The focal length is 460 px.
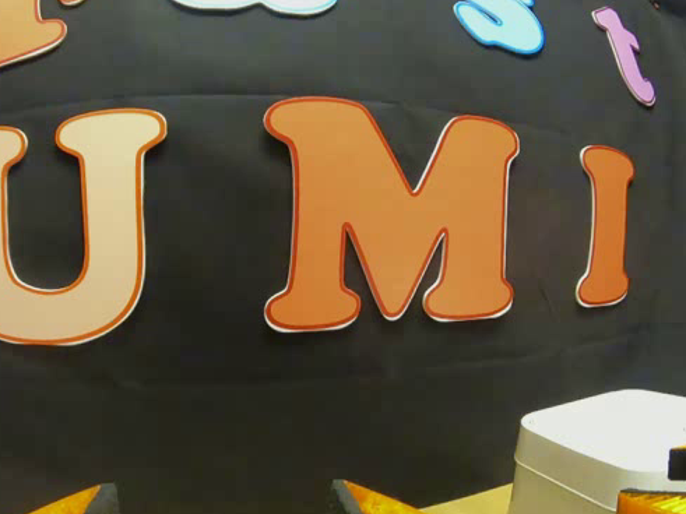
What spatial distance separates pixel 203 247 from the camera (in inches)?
19.58

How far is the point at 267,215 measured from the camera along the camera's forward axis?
0.521 m

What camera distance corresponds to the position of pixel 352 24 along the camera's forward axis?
53.6 cm

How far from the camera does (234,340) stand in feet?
1.671

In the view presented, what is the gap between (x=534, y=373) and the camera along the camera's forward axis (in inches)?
26.25

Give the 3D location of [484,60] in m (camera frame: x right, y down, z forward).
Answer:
(0.237, -0.341, 0.611)

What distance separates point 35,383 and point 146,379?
144 millimetres

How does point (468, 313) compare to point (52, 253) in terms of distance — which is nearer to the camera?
point (52, 253)

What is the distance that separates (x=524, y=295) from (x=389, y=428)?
301 mm

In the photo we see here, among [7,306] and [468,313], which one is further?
[468,313]

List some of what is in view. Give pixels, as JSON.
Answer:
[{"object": "bin", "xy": [609, 450]}]

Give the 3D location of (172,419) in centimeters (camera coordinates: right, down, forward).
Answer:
(-20.1, 22.6, 48.1)

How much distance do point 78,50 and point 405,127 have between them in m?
0.425

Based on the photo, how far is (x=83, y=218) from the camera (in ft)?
1.473

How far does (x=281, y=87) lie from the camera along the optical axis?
0.506 m

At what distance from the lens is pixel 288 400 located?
53.1 cm

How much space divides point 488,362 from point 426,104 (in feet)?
1.380
